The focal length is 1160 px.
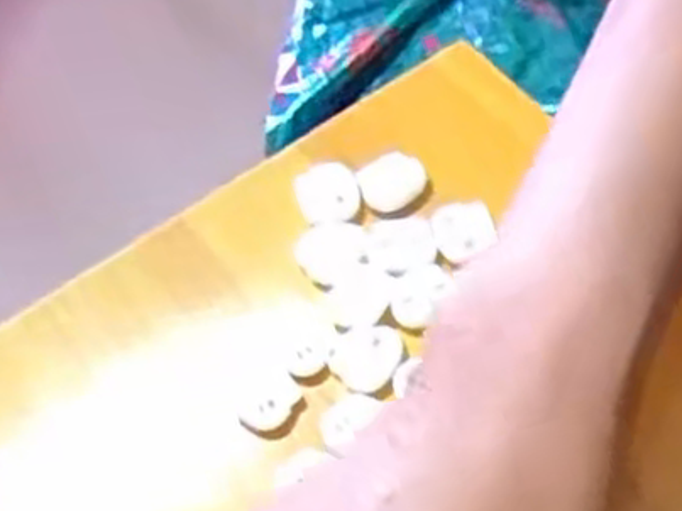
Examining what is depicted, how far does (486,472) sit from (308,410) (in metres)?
0.122

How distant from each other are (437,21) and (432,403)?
0.538 meters

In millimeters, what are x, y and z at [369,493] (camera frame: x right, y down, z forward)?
(6, 50, 241)

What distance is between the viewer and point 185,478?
0.345 m

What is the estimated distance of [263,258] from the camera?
38.2cm

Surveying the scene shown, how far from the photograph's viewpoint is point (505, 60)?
2.347ft

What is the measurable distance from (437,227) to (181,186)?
992mm

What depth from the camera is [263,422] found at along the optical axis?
35.0 centimetres

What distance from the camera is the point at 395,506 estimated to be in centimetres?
23.5

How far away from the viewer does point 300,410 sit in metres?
0.352

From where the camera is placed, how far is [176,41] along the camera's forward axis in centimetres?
132.1

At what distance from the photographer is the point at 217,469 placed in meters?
0.345

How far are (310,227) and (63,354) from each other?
8.5 cm

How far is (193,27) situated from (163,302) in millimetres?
992

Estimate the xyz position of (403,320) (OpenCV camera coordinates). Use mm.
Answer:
(20, 20, 360)

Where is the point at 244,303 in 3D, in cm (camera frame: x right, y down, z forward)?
(-2.9, 1.5, 37.0)

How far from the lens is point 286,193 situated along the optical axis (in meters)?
0.394
